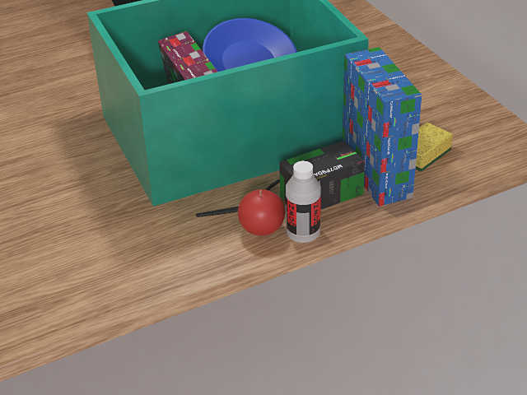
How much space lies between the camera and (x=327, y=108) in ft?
5.500

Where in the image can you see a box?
(330, 173)

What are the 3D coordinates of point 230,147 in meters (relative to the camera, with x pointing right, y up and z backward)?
(-0.055, 0.084, -1.640)

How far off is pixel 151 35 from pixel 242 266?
0.512 m

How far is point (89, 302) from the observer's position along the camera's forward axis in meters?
1.471

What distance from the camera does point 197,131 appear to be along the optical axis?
159.2 centimetres

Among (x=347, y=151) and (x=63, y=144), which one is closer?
(x=347, y=151)

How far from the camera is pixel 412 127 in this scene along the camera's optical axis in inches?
60.97

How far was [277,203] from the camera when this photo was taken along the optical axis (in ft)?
5.075

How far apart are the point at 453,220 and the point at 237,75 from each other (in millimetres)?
1178

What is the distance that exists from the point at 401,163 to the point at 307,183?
0.180 m

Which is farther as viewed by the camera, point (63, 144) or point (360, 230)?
point (63, 144)

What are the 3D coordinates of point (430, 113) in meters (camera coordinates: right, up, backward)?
(0.313, 0.157, -1.838)

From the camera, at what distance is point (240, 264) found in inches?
60.15

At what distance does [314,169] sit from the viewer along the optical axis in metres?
1.593

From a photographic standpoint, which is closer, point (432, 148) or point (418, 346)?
point (432, 148)

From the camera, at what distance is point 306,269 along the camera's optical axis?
8.020ft

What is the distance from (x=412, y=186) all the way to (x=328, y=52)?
0.263 metres
